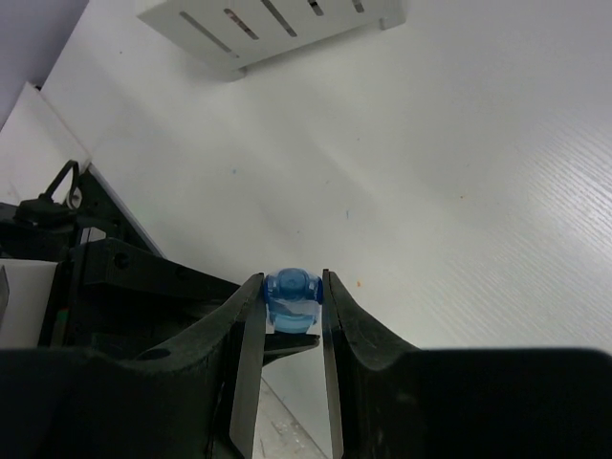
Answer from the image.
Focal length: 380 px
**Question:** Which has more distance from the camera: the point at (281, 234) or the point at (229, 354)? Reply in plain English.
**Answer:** Between the point at (229, 354) and the point at (281, 234), the more distant from the lens is the point at (281, 234).

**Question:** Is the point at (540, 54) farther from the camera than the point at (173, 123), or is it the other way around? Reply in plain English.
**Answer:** Between the point at (540, 54) and the point at (173, 123), the more distant from the lens is the point at (173, 123).

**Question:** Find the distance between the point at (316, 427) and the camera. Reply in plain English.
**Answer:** From the lens, the point at (316, 427) is about 14 inches away.

